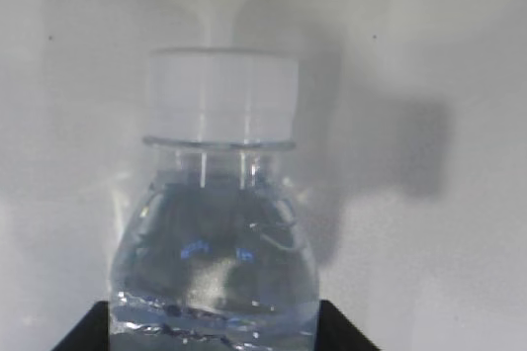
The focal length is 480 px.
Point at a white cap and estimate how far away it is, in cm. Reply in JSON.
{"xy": [221, 94], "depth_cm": 13.0}
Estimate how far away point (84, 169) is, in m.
0.14
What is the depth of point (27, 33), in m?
0.13
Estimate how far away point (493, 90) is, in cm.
12.9
